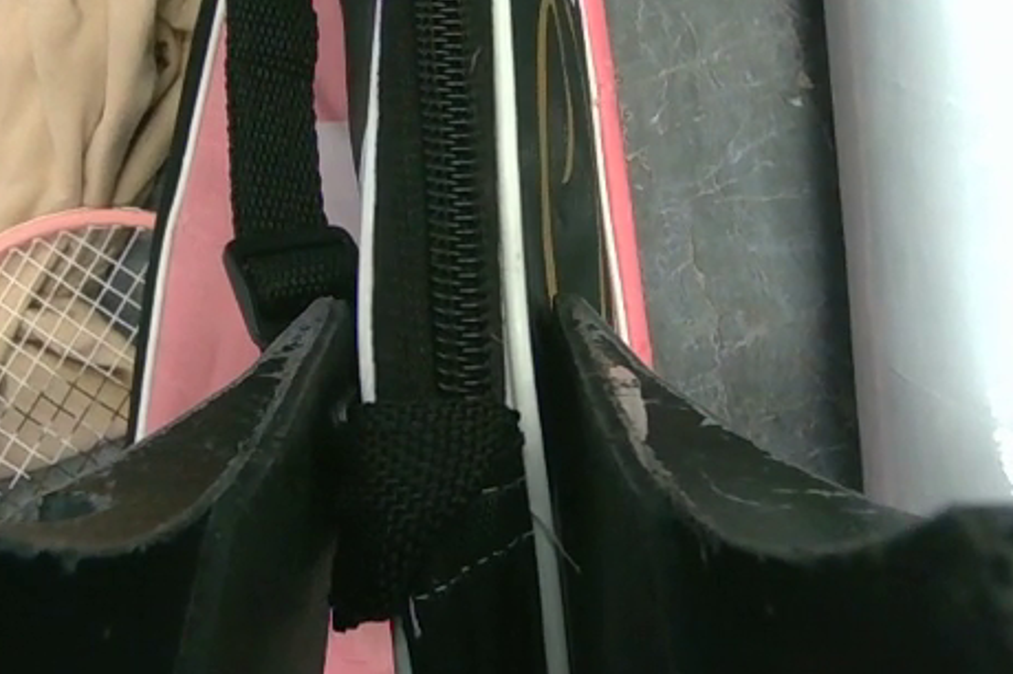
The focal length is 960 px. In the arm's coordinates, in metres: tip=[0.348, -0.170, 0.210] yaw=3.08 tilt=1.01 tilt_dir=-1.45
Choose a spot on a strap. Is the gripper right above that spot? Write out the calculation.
Strap: pixel (287, 252)
Where the gripper would land: (449, 320)
Gap right in the image ≈ -0.028 m
Gap up in the image ≈ 0.011 m
Image right, in the arm's axes = (cos(yaw), sin(yaw)) = (cos(3.08), sin(3.08)) = (-0.998, 0.062)
Image up, in the arm's axes = (-sin(yaw), cos(yaw)) = (-0.062, -0.998)
Move = gap right · image right + gap up · image up = -0.028 · (-0.998, 0.062) + 0.011 · (-0.062, -0.998) = (0.027, -0.013) m
Goal = tip + move = (0.348, -0.170) + (0.027, -0.013) = (0.375, -0.183) m
Length of the move = √(0.027² + (-0.013)²) = 0.030 m
Lined up (within 0.02 m)? 0.030 ≥ 0.02, so no
